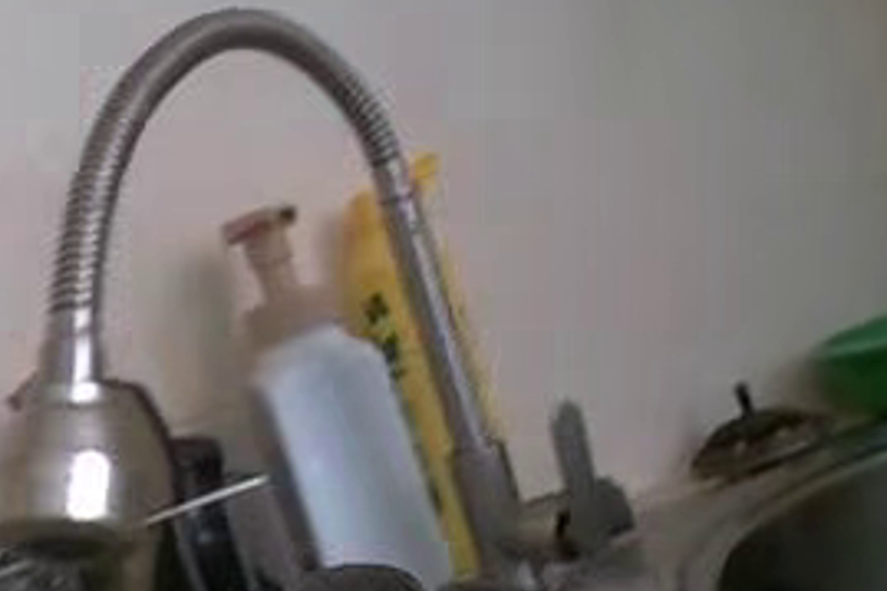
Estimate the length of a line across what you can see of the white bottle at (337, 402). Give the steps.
True size: about 5.7 cm
Edges: (261, 430), (391, 383)
Apparent size = sqrt((391 - 261)^2 + (430 - 383)^2) = 138 px
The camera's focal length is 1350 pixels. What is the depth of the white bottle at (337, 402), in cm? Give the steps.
Distance from the camera = focal length * true size / apparent size = 1350 * 5.7 / 138 = 55.8 cm
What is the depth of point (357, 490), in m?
0.556
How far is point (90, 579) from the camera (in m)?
0.512
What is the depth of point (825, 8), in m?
0.768
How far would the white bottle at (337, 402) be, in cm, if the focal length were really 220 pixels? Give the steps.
Distance from the camera = focal length * true size / apparent size = 220 * 5.7 / 138 = 9.1 cm
